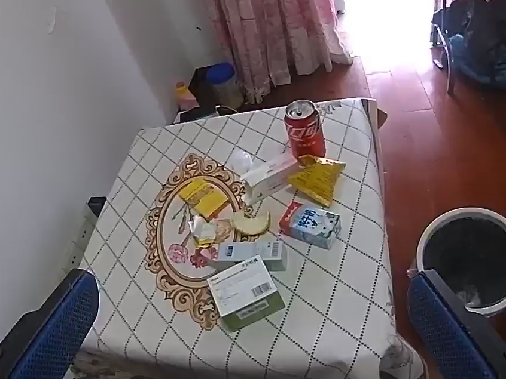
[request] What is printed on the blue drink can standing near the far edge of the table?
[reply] The drink can is actually red, not blue, and it has white lettering on it.
[request] What's the physical length of the item at <311, 224>? (in centimetres)
[reply] 8.8cm end to end.
[request] At what distance from the camera does the red can at <305, 127> appear? (in centimetres)
[reply] Around 62.1cm.
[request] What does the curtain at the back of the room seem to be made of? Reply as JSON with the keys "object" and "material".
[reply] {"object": "curtain", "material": "fabric"}
[request] is the item at <311, 224> over 10cm wide
[reply] no
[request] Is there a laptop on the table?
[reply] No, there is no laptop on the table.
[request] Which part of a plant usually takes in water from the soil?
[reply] The roots usually take in water from the soil.
